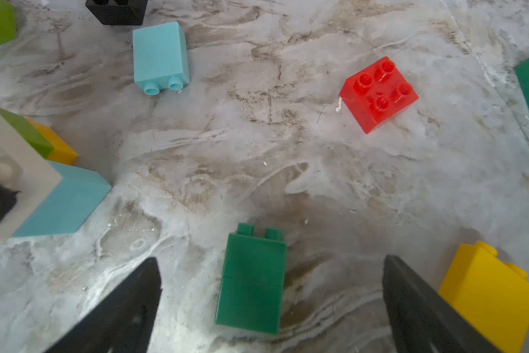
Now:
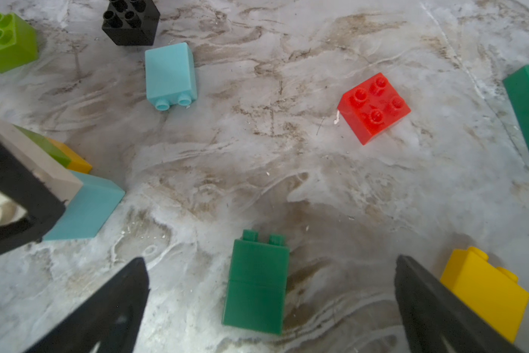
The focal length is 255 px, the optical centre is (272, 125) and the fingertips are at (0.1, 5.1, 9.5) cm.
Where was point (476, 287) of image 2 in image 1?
[485, 284]
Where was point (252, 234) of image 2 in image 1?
[248, 228]
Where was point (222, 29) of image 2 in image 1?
[216, 9]
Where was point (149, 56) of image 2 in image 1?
[137, 36]
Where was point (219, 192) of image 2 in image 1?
[213, 183]
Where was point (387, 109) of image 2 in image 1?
[393, 95]
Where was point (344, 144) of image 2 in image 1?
[346, 133]
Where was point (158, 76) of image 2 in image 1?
[147, 58]
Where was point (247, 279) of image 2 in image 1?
[241, 275]
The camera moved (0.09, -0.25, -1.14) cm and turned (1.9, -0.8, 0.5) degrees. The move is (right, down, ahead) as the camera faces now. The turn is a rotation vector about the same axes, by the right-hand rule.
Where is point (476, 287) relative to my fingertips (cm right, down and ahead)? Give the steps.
Same point in image 1: (485, 284)
Lens distortion: small
With the camera's turn undone = (485, 284) rotated by (-1.9, 0.8, -0.5) degrees = (497, 296)
Parallax in x = 497 - 476 = 21 px
Pixels from centre = 497 - 272 = 225 px
Depth = (focal length * move right - pixels from centre * move ahead) / parallax = (255 * 0.09 - 225 * (-1.14)) / 21 = (22.95 - (-256.5)) / 21 = 279.45 / 21 = 13.3 cm
Right of the camera ≈ 10.7 cm
Down from the camera ≈ 7.9 cm
From the fingertips = (right, down, depth) - fingertips = (10.7, 7.9, 13.3) - (0.1, 5.1, 9.5) = (10.6, 2.8, 3.8) cm
Between the fingers? no
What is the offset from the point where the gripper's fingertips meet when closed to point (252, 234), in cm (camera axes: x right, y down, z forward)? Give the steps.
Same point in image 1: (248, 228)
Lens distortion: small
With the camera's turn undone = (248, 228) rotated by (-1.9, 0.8, -0.5) degrees = (252, 238)
Parallax in y = 238 - 234 = 4 px, too small to triangulate
Depth by eye ≈ 14.9 cm
Right of the camera ≈ -1.2 cm
Down from the camera ≈ 5.9 cm
From the fingertips = (right, down, depth) - fingertips = (-1.2, 5.9, 14.9) - (0.1, 5.1, 9.5) = (-1.3, 0.8, 5.4) cm
Between the fingers? no
